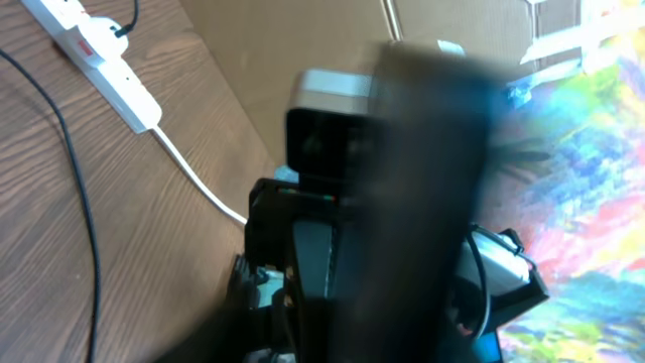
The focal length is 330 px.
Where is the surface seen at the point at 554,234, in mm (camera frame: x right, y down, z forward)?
(856, 193, 1200)

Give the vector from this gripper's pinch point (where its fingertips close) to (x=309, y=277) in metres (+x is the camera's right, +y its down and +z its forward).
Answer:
(-0.005, 0.006, 0.041)

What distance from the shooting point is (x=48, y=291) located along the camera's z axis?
31.1 cm

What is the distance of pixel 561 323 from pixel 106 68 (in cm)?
199.6

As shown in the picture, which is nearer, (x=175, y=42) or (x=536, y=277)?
(x=536, y=277)

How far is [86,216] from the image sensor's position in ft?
1.217

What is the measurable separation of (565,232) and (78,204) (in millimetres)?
1441

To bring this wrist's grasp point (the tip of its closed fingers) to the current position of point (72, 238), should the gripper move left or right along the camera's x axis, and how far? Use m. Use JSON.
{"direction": "left", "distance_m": 0.268}

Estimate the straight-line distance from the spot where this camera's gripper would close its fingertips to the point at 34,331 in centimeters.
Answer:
33.9

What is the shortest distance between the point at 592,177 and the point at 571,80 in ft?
1.258

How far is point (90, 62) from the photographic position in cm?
40.6

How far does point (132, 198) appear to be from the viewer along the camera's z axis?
17.34 inches

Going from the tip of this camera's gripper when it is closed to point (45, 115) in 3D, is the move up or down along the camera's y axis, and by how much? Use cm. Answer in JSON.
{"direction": "up", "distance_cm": 10.8}

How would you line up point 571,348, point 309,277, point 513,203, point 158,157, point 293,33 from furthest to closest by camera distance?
point 571,348 > point 513,203 > point 293,33 > point 158,157 > point 309,277

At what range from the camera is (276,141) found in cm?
96.0

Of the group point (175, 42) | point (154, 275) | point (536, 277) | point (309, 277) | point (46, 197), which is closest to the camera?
point (309, 277)

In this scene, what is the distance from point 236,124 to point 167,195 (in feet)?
1.167

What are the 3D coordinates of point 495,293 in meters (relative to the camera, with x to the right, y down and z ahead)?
(0.213, 0.139, 0.403)

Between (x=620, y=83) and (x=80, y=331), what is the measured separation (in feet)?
4.045

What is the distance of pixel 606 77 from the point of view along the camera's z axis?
33.46 inches

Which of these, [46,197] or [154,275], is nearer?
[46,197]

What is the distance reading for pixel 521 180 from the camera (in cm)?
105.4

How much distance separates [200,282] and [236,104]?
19.80 inches

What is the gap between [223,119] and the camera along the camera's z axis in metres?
0.764

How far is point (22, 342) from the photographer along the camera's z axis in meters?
0.281

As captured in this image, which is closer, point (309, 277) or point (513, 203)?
point (309, 277)

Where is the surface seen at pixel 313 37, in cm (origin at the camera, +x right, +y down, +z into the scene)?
(-2.3, -34.9, 79.0)
